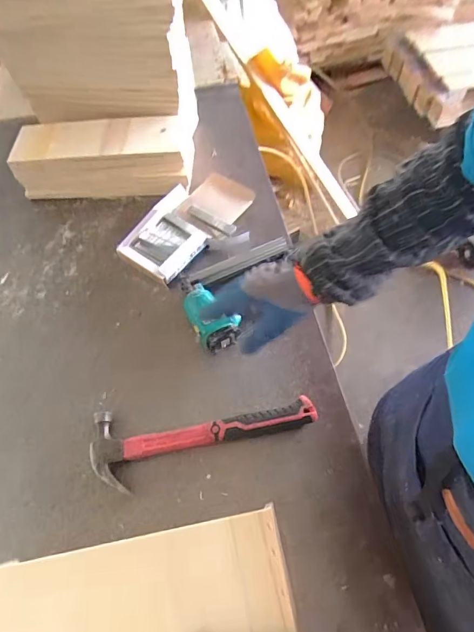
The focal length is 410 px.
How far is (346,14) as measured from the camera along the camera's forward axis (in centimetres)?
228.5

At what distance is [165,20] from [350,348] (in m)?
1.088

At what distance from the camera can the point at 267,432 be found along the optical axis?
2.017 ft

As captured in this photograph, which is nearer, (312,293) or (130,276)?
(312,293)

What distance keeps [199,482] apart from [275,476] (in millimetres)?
109

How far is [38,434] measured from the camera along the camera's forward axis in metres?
0.639

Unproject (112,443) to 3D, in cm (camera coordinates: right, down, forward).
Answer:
(-18.0, 18.4, 59.4)

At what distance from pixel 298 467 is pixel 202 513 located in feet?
0.490

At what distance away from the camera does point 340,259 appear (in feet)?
1.593

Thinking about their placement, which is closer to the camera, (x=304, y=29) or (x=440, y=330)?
(x=440, y=330)

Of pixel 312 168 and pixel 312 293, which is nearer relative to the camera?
pixel 312 293

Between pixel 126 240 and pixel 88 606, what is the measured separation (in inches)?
23.15

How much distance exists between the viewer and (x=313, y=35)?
230.1cm

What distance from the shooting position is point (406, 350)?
1.438 metres

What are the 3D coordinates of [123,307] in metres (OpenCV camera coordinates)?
(-0.203, -0.015, 0.741)

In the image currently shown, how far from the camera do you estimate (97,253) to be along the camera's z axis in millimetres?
788

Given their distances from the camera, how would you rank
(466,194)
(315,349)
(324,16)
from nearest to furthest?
(466,194) < (315,349) < (324,16)

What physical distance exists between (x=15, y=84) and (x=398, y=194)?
2.925ft

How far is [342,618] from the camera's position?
0.506 metres

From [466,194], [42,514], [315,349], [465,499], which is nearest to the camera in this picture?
[465,499]

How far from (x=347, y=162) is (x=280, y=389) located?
164.7 centimetres

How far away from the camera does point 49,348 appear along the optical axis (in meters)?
0.706

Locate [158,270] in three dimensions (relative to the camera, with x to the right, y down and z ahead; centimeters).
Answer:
(-14.1, -8.2, 73.8)
